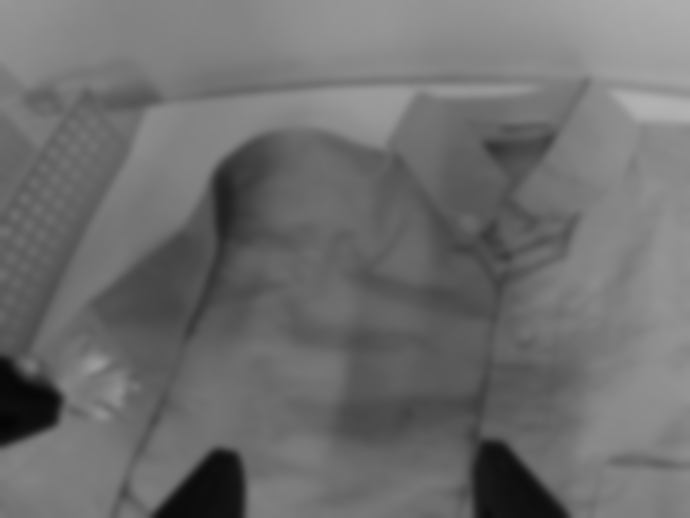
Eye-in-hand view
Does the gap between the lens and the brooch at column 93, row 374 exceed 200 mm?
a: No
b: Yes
a
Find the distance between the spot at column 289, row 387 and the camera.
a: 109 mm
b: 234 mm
b
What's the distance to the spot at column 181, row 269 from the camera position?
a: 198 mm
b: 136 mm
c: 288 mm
c
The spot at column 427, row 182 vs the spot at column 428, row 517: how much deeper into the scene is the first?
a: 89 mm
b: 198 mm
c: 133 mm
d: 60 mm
d
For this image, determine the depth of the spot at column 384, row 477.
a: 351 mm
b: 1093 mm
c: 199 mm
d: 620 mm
c
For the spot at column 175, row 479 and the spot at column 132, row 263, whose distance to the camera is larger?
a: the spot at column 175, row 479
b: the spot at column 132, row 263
b
